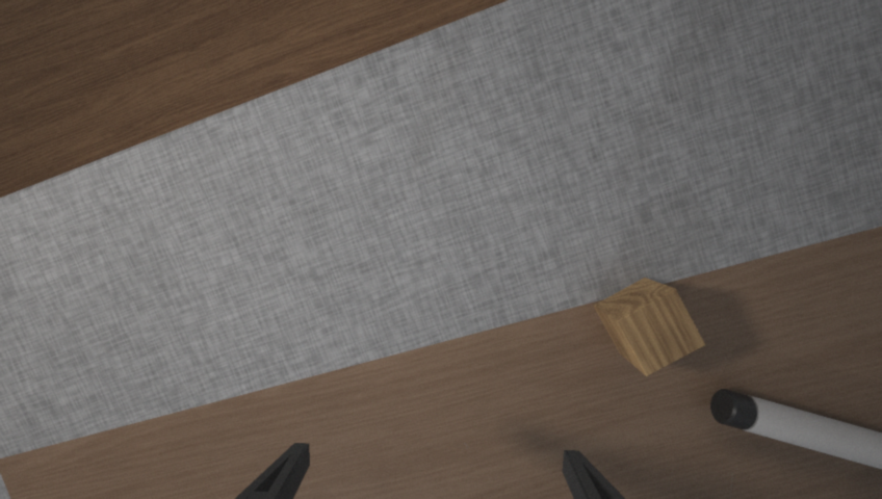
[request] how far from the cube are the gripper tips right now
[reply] 10.3 centimeters
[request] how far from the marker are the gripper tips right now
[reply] 17.2 centimeters
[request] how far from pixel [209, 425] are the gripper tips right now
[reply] 13.6 centimeters
